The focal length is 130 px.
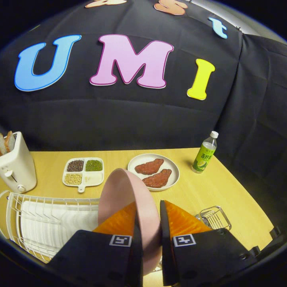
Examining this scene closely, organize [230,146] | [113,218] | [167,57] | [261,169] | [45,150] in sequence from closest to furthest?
1. [113,218]
2. [167,57]
3. [45,150]
4. [261,169]
5. [230,146]

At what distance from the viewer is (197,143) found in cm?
90.7

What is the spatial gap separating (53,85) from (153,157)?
56.5 cm

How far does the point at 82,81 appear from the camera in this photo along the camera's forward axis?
0.423 metres

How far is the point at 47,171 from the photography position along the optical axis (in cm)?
39.2

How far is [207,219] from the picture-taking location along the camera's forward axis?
304mm

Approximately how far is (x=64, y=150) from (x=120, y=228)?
23.97 inches

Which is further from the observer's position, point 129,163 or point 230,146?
point 230,146

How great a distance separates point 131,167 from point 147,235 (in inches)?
16.44

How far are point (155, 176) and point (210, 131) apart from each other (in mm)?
684

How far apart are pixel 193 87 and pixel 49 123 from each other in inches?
29.41

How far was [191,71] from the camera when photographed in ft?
1.801

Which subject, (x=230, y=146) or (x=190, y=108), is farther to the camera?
(x=230, y=146)

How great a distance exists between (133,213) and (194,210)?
1.159ft

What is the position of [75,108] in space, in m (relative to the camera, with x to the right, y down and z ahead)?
(-0.285, -0.167, 0.479)

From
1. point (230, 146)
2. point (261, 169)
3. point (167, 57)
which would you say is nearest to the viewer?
point (167, 57)

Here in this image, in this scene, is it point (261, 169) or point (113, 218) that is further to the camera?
point (261, 169)

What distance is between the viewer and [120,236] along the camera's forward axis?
0.064 meters

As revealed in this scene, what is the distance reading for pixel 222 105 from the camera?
781 millimetres

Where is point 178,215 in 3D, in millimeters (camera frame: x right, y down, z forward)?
(31, 75, 98)

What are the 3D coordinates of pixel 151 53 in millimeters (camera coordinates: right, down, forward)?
(24, -452, 434)

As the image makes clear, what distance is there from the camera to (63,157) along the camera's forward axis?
479 mm

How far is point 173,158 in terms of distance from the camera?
60.6cm
